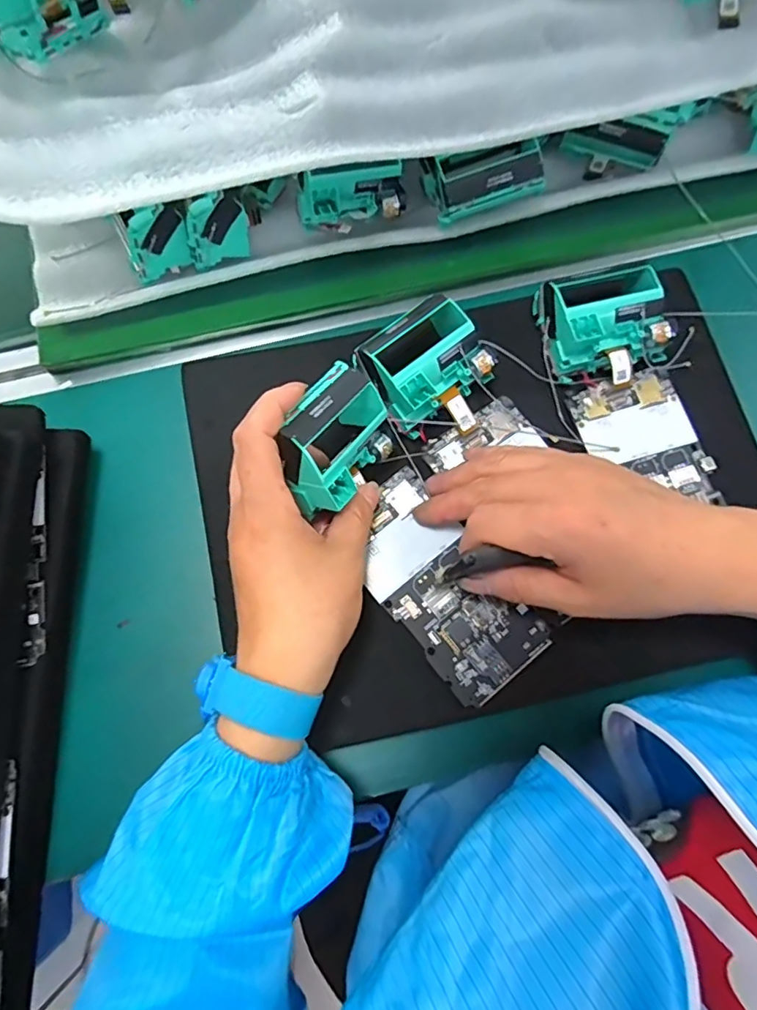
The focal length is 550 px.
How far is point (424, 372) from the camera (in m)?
0.31
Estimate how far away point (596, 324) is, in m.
0.32
